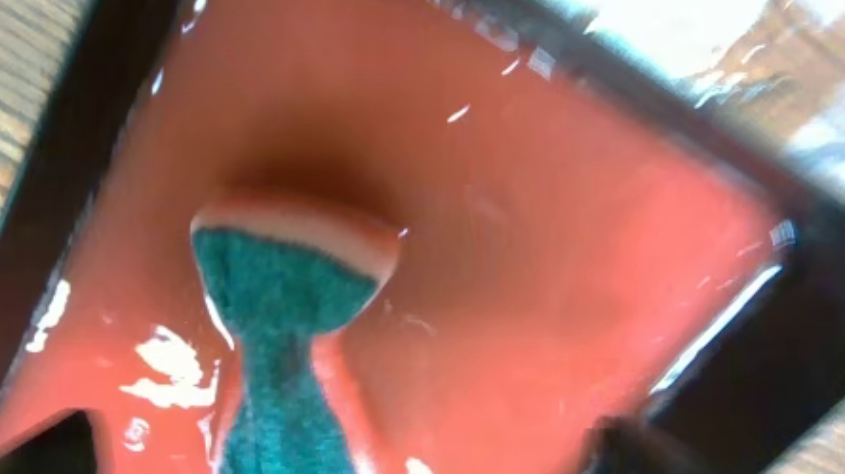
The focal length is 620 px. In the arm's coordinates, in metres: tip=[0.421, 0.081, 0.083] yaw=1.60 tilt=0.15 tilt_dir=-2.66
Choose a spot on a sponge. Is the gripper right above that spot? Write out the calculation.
Sponge: pixel (294, 254)
Going straight down, the gripper lands at: (360, 284)
Gap right in the picture ≈ -0.016 m
Gap up in the picture ≈ 0.007 m
Picture right, in the arm's axes = (cos(yaw), sin(yaw)) = (cos(1.60), sin(1.60)) = (-0.029, 1.000)
Picture up, in the arm's axes = (-sin(yaw), cos(yaw)) = (-1.000, -0.029)
Move = gap right * picture right + gap up * picture up = -0.016 * (-0.029, 1.000) + 0.007 * (-1.000, -0.029) = (-0.007, -0.016) m
Goal = tip + move = (0.421, 0.081) + (-0.007, -0.016) = (0.414, 0.065) m
Distance to move = sqrt((-0.007)^2 + (-0.016)^2) = 0.017 m
Lined up (within 0.02 m)? 0.017 < 0.02, so yes
